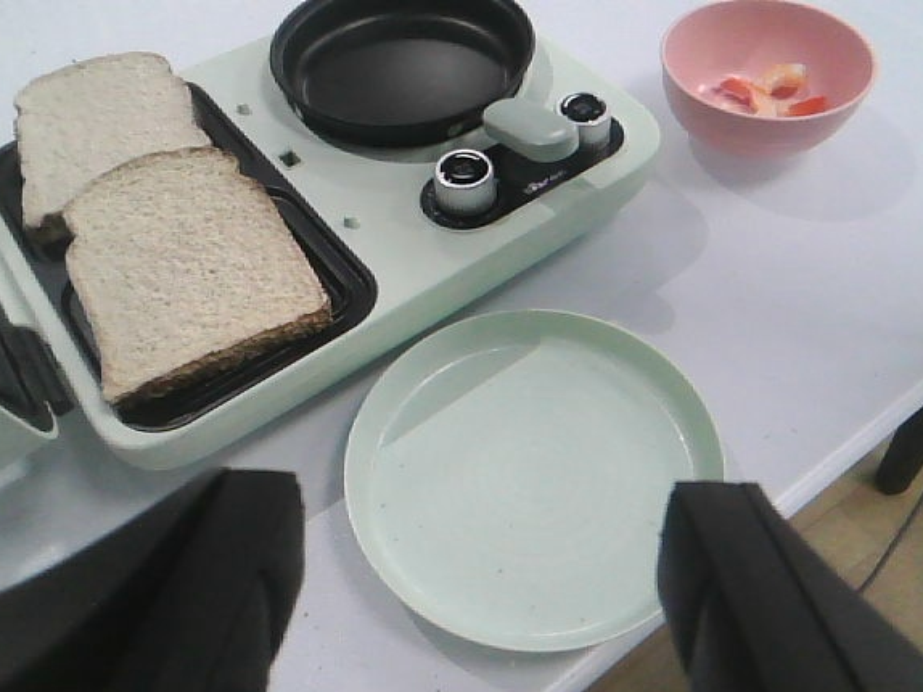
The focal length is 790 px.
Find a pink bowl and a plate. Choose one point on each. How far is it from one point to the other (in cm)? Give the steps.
Pink bowl: pixel (726, 39), depth ≈ 55.6 cm
Plate: pixel (518, 449), depth ≈ 40.7 cm
Difference across the image ≈ 30.8 cm
Depth difference = 55.6 − 40.7 = 14.9 cm
Total distance = √(difference across the image² + depth difference²) = √(30.8² + 14.9²) = 34.2 cm
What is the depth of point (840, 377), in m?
0.43
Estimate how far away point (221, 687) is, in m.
0.08
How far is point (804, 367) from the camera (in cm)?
43.9
